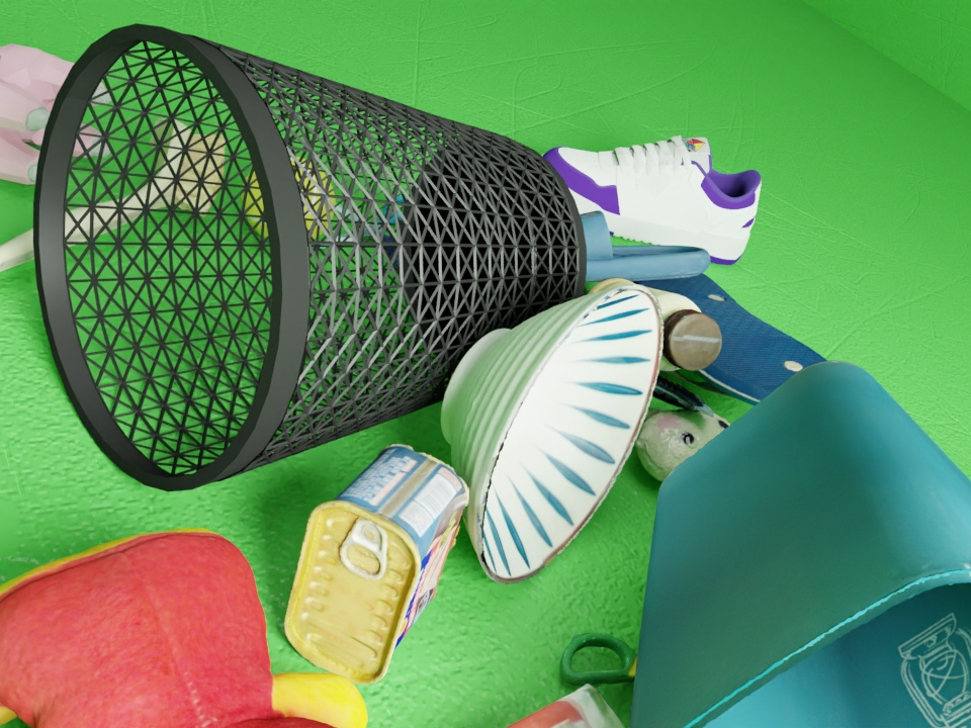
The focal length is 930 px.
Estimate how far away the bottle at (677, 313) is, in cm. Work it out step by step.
Edge pixels: (614, 278), (704, 368)
True span across the line of sight ≈ 9.6 cm
Span in the image = √((704 - 614)² + (368 - 278)²) = 127 px
Depth = focal length · true span / span in the image = 930 · 9.6 / 127 = 70.3 cm
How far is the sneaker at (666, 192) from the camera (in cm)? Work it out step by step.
Edge pixels: (543, 155), (757, 211)
True span across the line of sight ≈ 22.8 cm
Span in the image = √((757 - 543)² + (211 - 155)²) = 221 px
Depth = focal length · true span / span in the image = 930 · 22.8 / 221 = 95.9 cm
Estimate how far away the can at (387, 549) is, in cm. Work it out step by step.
Edge pixels: (413, 449), (327, 672)
True span across the line of sight ≈ 11.1 cm
Span in the image = √((413 - 327)² + (672 - 449)²) = 239 px
Depth = focal length · true span / span in the image = 930 · 11.1 / 239 = 43.2 cm
